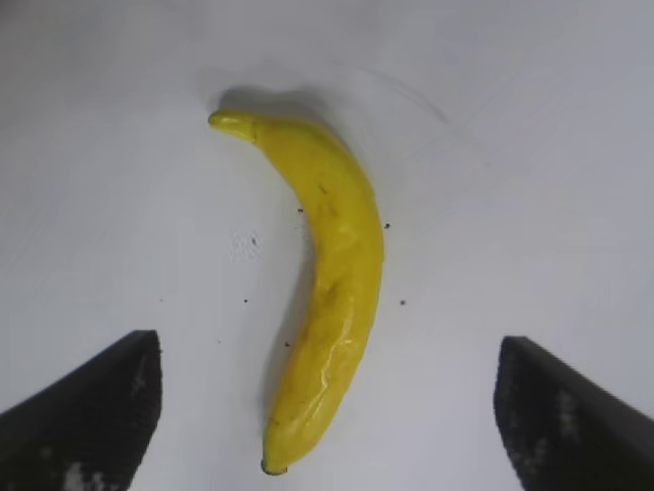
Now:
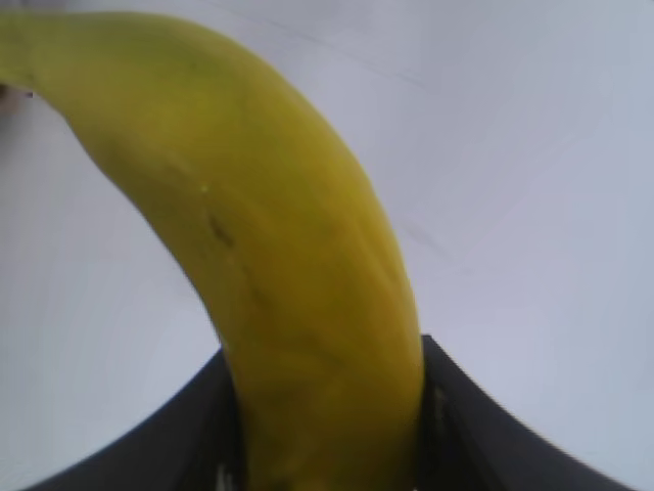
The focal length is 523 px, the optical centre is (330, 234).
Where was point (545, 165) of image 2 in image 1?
[533, 22]
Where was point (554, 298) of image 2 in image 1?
[542, 165]
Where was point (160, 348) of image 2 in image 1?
[131, 213]
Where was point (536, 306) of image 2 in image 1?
[524, 174]
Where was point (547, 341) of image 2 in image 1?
[535, 211]
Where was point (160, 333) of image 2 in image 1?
[131, 197]
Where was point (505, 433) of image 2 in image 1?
on the gripper
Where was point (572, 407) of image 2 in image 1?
[561, 282]
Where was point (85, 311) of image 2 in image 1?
[50, 171]
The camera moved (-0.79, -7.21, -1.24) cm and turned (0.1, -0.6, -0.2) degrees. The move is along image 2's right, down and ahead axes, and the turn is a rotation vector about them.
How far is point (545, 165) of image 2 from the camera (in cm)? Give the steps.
Match in image 1: (533, 22)
Lens distortion: small
Corrected for the turn = (533, 22) rotated by (-0.1, 0.6, 0.2) degrees = (540, 23)
Disparity in y = 23 − 165 = -142 px
Pixels from centre = 23 − 234 = -211 px
Depth = (focal length × move down − pixels from centre × move ahead) / disparity = (523 × (-7.21) − (-211) × (-1.24)) / (-142) = (-3770.83 − 261.64) / (-142) = -4032.47 / (-142) = 28.4 cm
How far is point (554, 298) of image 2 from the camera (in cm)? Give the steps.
Match in image 1: (542, 165)
Lens distortion: small
Corrected for the turn = (542, 165) rotated by (-0.1, 0.6, 0.2) degrees = (549, 166)
Disparity in y = 166 − 298 = -132 px
Pixels from centre = 166 − 234 = -68 px
Depth = (focal length × move down − pixels from centre × move ahead) / disparity = (523 × (-7.21) − (-68) × (-1.24)) / (-132) = (-3770.83 − 84.32) / (-132) = -3855.15 / (-132) = 29.2 cm
